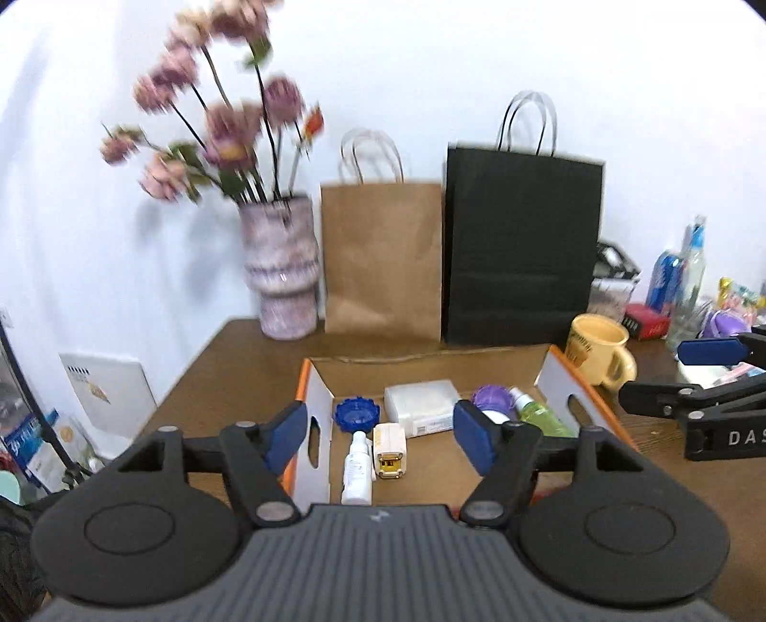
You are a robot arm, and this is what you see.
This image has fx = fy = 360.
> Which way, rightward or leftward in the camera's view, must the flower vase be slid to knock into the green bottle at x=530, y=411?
Rightward.
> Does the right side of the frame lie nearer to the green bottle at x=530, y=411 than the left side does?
Yes.
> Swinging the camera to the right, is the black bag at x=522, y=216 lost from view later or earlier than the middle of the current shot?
Later.
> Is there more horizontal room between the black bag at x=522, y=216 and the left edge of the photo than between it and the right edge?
Yes.
